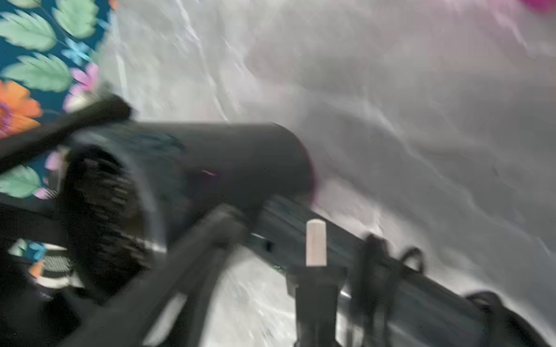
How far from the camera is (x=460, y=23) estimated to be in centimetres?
19.4

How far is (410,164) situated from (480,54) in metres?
0.072

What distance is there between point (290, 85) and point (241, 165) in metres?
0.130

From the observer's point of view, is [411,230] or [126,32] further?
[126,32]

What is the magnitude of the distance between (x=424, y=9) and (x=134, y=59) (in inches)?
14.26

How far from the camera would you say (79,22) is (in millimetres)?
528

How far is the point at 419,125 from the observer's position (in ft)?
0.648

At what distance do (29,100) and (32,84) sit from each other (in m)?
0.022

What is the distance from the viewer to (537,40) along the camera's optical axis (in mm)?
167

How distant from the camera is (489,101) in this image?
0.575 feet

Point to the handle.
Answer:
(442, 327)

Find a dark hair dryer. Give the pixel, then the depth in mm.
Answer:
(192, 168), 138 mm

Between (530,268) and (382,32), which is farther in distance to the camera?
(382,32)

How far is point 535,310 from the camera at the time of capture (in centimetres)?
14.4

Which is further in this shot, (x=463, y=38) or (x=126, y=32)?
(x=126, y=32)

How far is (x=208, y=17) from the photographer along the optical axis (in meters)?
0.356

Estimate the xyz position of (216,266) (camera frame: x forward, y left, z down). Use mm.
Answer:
(118, 22, 32)

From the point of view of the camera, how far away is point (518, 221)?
0.156 metres

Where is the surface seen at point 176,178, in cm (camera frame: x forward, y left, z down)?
(13.0, 3.9, 0.2)
